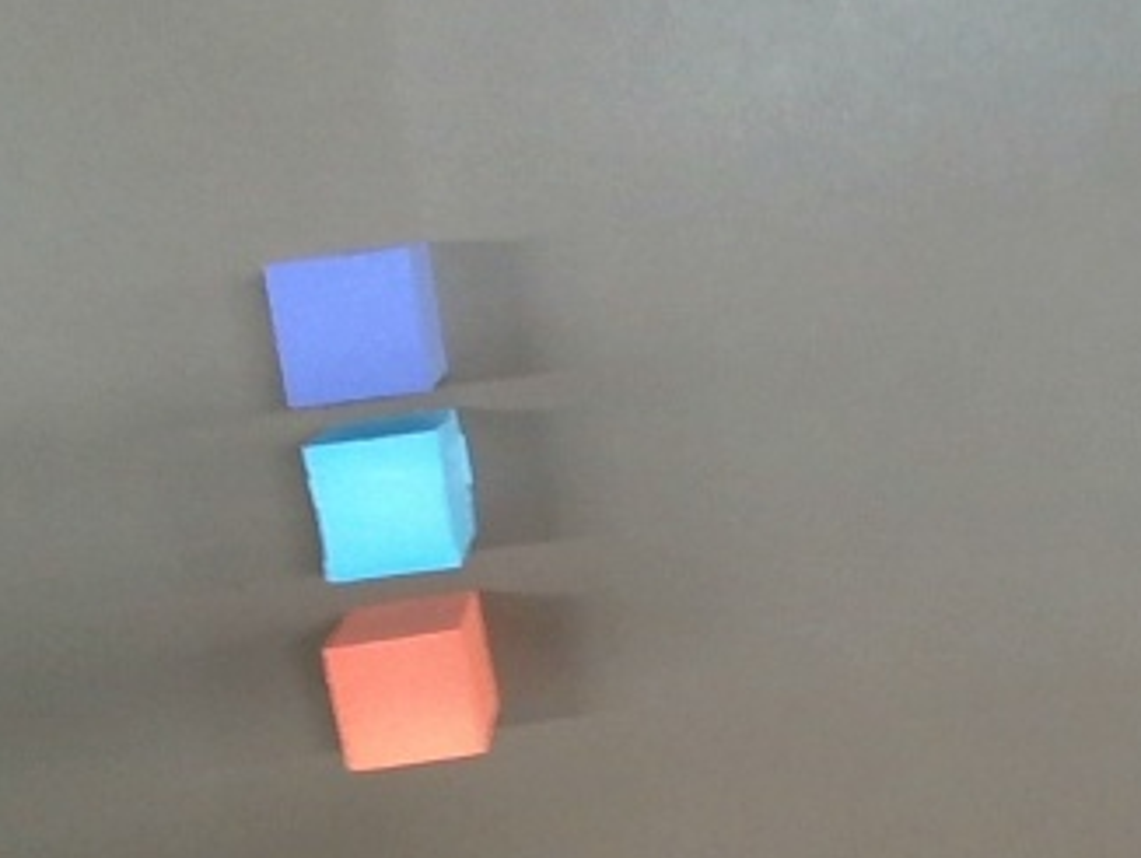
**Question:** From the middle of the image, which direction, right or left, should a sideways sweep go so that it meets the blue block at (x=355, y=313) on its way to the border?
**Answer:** left

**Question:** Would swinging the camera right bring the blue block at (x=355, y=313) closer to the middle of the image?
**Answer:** no

